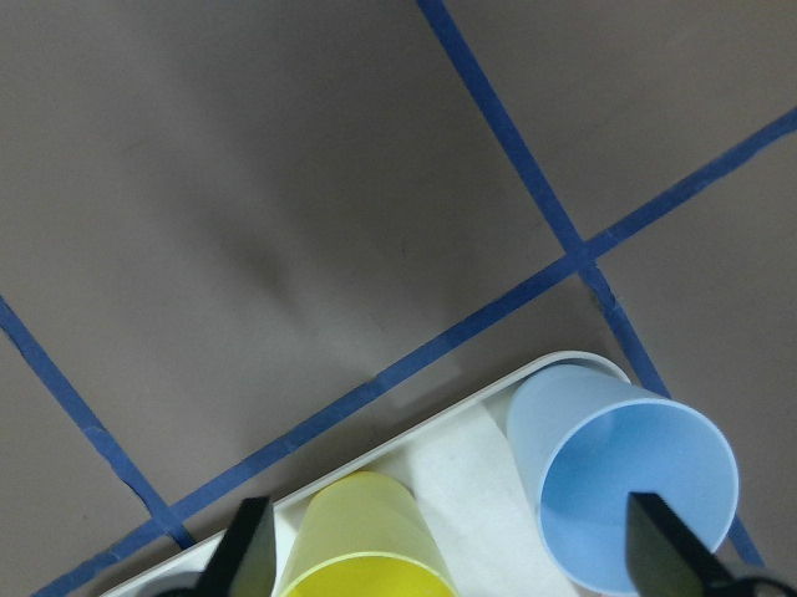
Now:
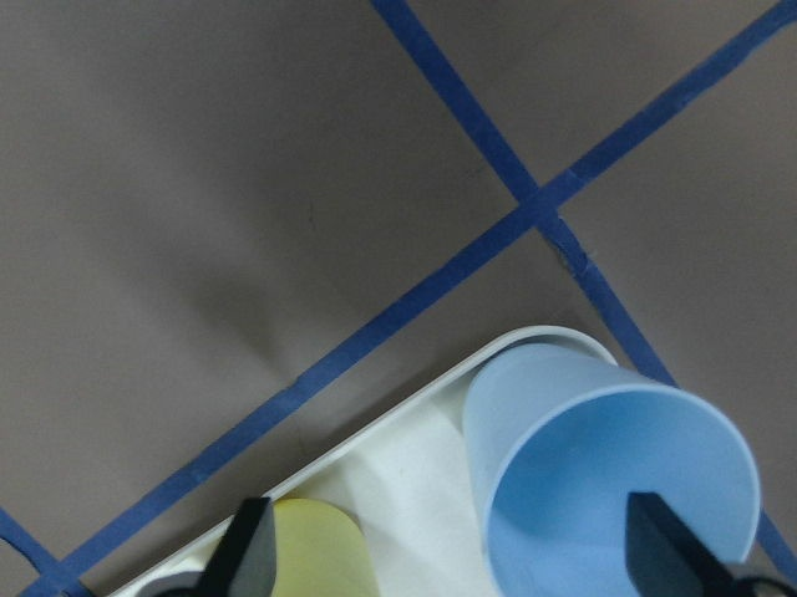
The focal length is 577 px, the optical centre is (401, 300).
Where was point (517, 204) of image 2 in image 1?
[564, 253]
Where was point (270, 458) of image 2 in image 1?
[349, 437]
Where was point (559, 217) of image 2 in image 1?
[596, 266]
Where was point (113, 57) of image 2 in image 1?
[268, 114]
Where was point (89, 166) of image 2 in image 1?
[238, 194]
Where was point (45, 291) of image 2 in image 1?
[190, 288]
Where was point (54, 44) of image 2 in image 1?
[224, 99]
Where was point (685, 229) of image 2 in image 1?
[694, 284]
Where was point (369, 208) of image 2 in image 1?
[449, 246]
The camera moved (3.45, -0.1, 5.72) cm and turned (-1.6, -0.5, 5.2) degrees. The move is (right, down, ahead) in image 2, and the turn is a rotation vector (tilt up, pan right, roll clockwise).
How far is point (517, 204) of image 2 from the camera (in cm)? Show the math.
In image 1: (564, 253)
Lens distortion: small
Corrected for the turn = (564, 253) rotated by (1.6, 0.5, -5.2) degrees = (564, 222)
Shift in x = 564 - 517 = 47 px
Pixels from centre = 564 - 401 = 163 px
Depth = (focal length * move right - pixels from centre * move ahead) / shift = (577 * 3.45 - 163 * 5.72) / 47 = (1990.65 - 932.36) / 47 = 1058.29 / 47 = 22.5 cm
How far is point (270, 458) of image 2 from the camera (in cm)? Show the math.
In image 1: (349, 437)
Lens distortion: small
Corrected for the turn = (349, 437) rotated by (1.6, 0.5, -5.2) degrees = (366, 424)
Shift in x = 366 - 270 = 96 px
Pixels from centre = 366 - 401 = -35 px
Depth = (focal length * move right - pixels from centre * move ahead) / shift = (577 * 3.45 - (-35) * 5.72) / 96 = (1990.65 - (-200.2)) / 96 = 2190.85 / 96 = 22.8 cm
